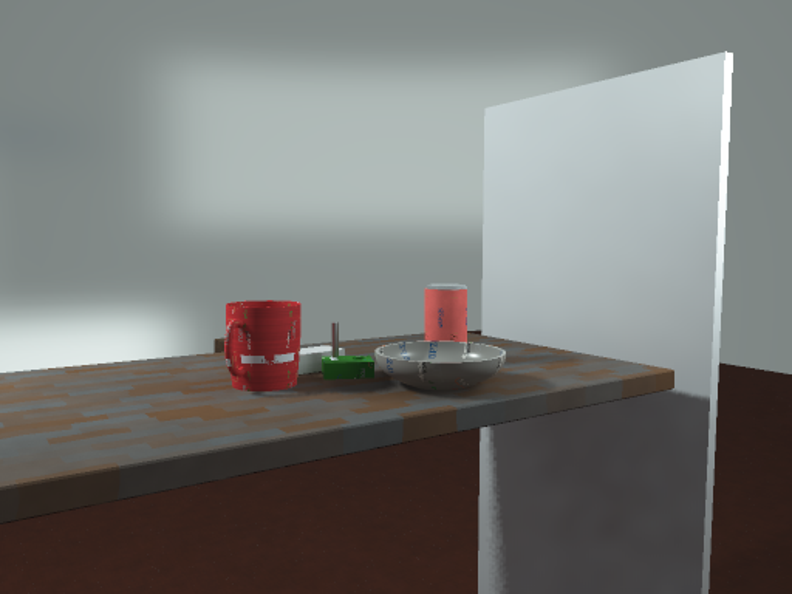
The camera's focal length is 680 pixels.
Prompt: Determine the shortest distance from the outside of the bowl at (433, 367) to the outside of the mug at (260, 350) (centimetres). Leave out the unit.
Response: 10.0

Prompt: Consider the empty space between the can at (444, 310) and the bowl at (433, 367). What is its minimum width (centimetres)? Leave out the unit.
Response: 4.2

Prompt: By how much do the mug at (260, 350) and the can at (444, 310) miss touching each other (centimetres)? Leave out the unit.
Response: 21.8

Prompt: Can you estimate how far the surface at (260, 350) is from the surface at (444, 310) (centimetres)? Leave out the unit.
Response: 30.2

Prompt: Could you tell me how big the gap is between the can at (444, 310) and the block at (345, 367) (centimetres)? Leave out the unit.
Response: 10.1

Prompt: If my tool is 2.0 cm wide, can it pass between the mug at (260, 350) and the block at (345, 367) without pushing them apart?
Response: Yes

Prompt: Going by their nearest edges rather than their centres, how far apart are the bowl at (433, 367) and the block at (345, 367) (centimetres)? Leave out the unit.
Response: 1.5

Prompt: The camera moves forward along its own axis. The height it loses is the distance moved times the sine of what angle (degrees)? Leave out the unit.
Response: 5

